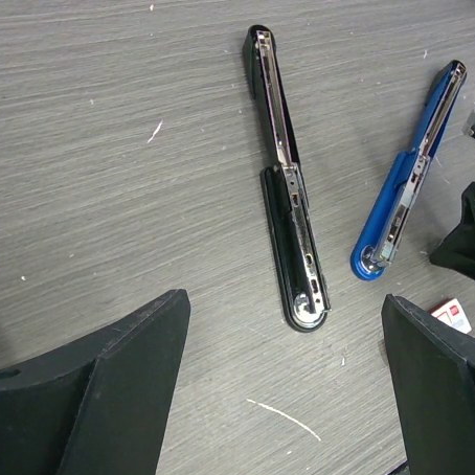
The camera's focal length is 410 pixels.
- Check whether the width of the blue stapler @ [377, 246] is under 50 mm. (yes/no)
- yes
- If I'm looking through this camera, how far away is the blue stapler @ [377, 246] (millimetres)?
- Around 398 mm.
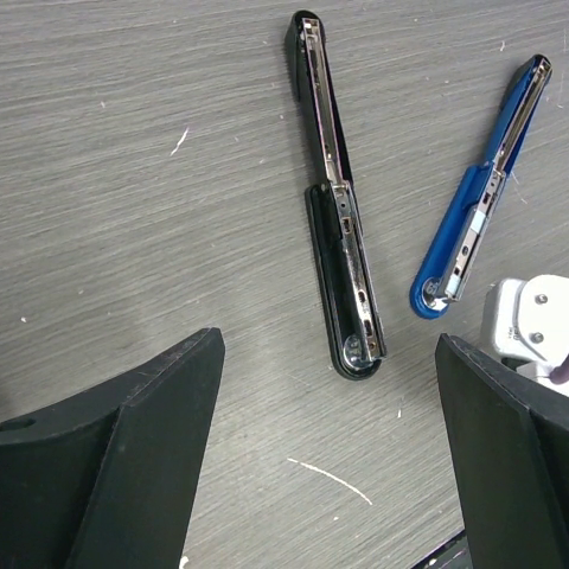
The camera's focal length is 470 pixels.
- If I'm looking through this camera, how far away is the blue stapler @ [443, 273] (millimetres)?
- Around 388 mm.
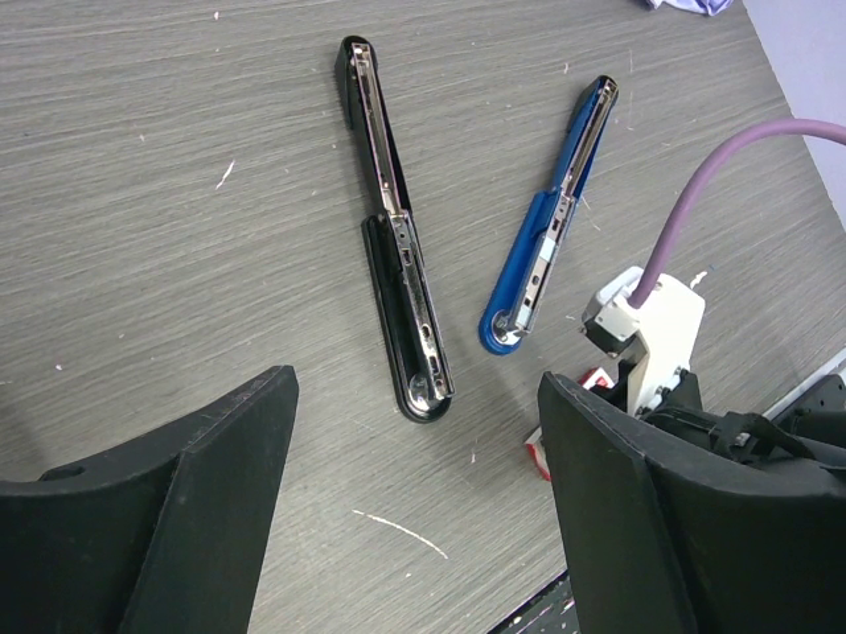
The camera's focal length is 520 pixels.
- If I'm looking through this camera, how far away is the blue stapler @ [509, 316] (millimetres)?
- Around 401 mm.
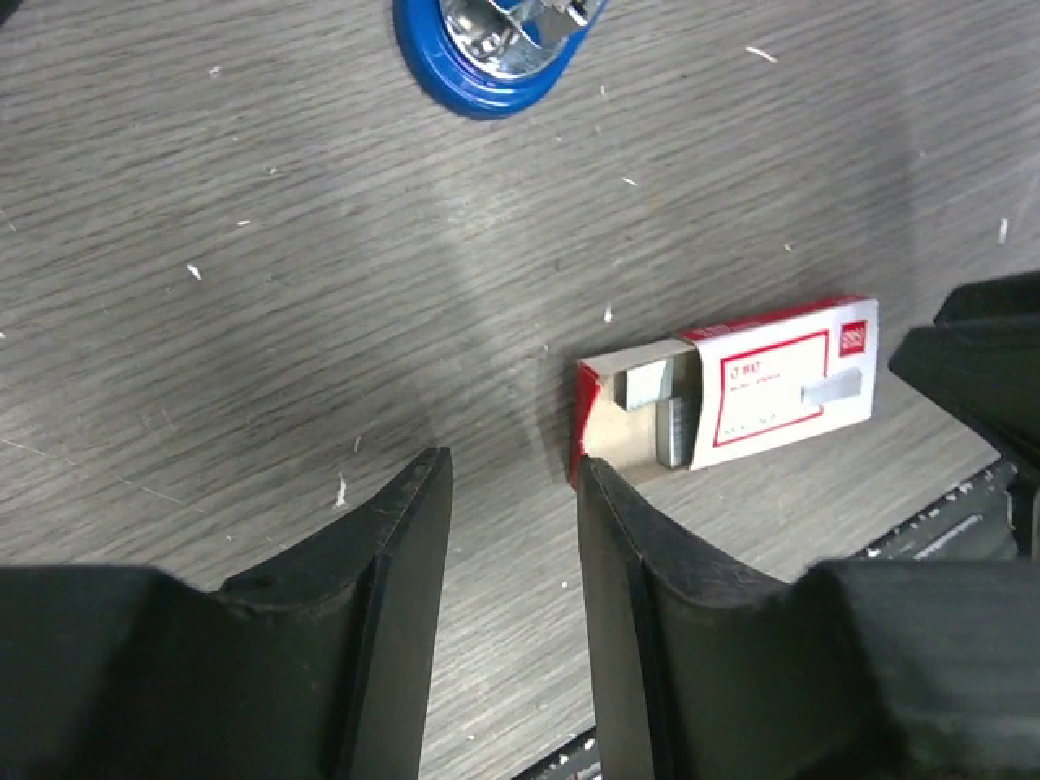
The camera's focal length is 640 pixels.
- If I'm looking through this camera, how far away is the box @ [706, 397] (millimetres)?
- Around 163 mm.
